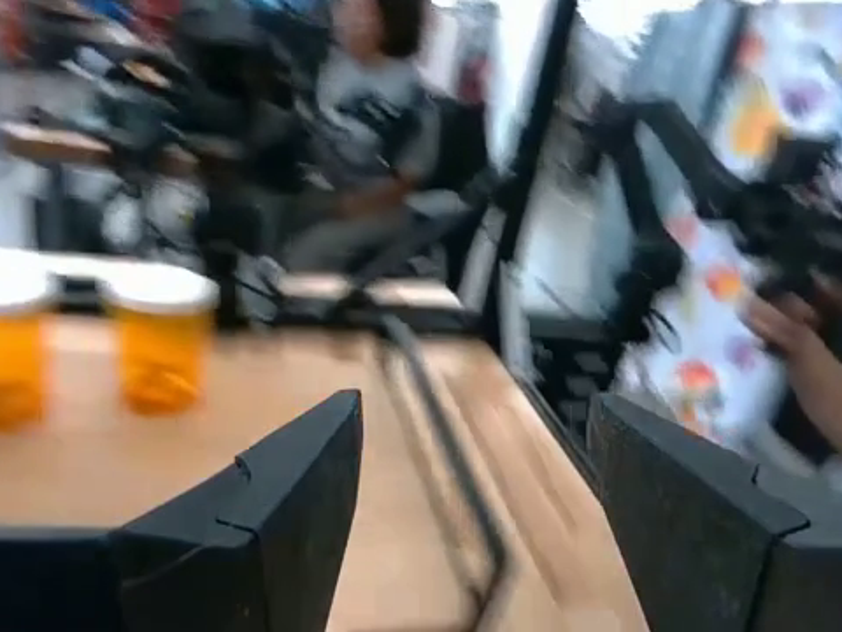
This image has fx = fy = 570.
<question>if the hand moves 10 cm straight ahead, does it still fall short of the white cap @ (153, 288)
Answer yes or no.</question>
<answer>yes</answer>
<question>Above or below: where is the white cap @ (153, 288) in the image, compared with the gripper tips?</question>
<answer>above</answer>
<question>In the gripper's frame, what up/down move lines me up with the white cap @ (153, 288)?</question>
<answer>2.2 cm down</answer>
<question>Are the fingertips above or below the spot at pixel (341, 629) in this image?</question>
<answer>above</answer>
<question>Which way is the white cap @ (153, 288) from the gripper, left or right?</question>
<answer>left</answer>
